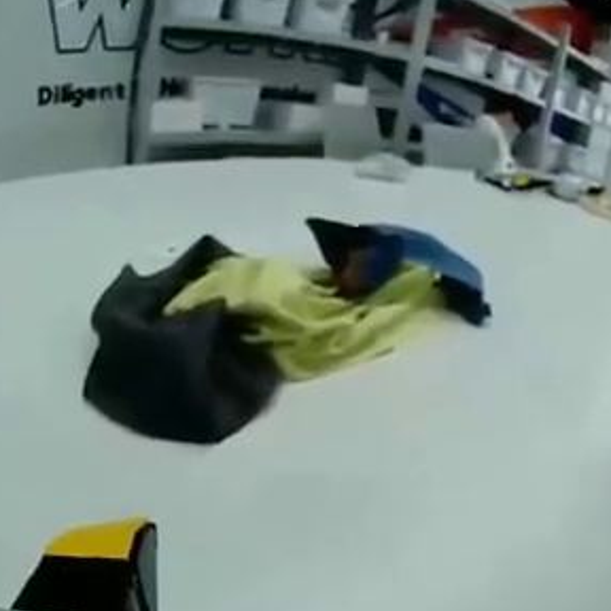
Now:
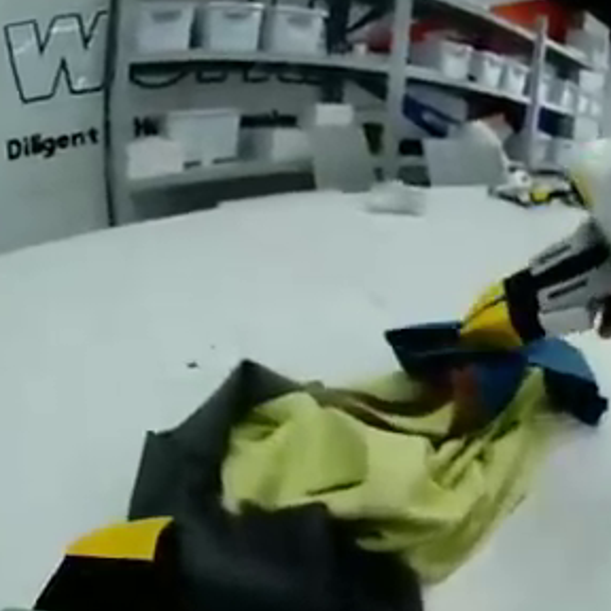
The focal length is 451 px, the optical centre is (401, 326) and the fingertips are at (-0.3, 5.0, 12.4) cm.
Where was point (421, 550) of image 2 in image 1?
[287, 351]
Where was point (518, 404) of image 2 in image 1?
[405, 287]
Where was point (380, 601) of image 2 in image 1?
[244, 368]
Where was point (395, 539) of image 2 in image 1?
[267, 334]
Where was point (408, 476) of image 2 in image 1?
[284, 288]
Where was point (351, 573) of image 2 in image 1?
[229, 347]
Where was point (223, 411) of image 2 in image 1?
[182, 265]
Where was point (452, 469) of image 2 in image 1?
[329, 311]
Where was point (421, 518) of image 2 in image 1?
[284, 317]
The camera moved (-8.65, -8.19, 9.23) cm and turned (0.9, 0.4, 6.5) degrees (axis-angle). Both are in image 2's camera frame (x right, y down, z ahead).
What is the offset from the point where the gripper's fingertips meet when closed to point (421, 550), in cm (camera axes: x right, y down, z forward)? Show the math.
In image 1: (287, 351)
Lens distortion: too large to triangulate
Depth ≈ 20.5 cm
Right of the camera ≈ 1.0 cm
Down from the camera ≈ 11.2 cm
Offset = (right, down, depth) - fingertips = (1.0, 11.2, 20.5) - (-0.3, 5.0, 12.4) = (1.3, 6.2, 8.1) cm
Between the fingers? no
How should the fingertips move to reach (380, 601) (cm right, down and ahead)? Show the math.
In image 1: (244, 368)
Lens distortion: too large to triangulate
Depth ≈ 17.7 cm
Right of the camera ≈ -0.9 cm
Down from the camera ≈ 12.5 cm
Offset = (right, down, depth) - fingertips = (-0.9, 12.5, 17.7) - (-0.3, 5.0, 12.4) = (-0.6, 7.5, 5.3) cm
Between the fingers? no
